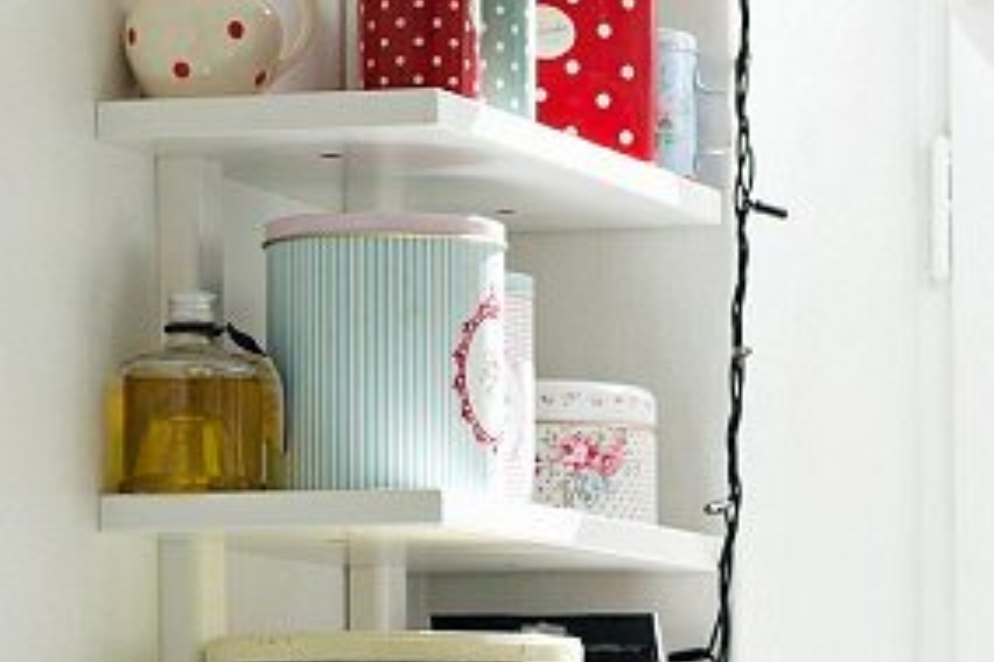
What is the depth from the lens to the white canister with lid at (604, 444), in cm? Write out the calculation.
Edge pixels: (600, 383), (600, 519)
Actual size parallel to the image plane ≈ 8.1 cm
Size in the image = 519 - 383 = 136 px
Focal length ≈ 4280 px
Distance from the camera = focal length × actual size / size in the image = 4280 × 8.1 / 136 = 254.9 cm
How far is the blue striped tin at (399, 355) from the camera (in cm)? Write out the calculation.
Edge pixels: (383, 216), (383, 495)
Actual size parallel to the image plane ≈ 14.9 cm
Size in the image = 495 - 216 = 279 px
Distance from the camera = focal length × actual size / size in the image = 4280 × 14.9 / 279 = 228.6 cm
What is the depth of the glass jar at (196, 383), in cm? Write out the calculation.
Edge pixels: (197, 294), (197, 495)
Actual size parallel to the image plane ≈ 10.8 cm
Size in the image = 495 - 294 = 201 px
Distance from the camera = focal length × actual size / size in the image = 4280 × 10.8 / 201 = 230.0 cm
